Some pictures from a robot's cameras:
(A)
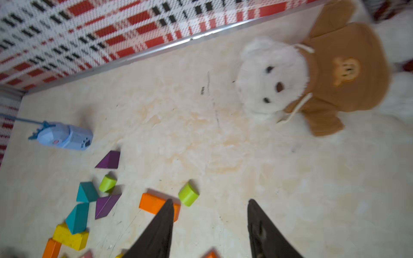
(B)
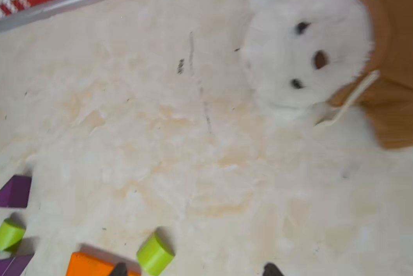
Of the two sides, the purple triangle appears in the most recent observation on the left.
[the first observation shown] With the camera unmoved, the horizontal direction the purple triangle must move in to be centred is right.
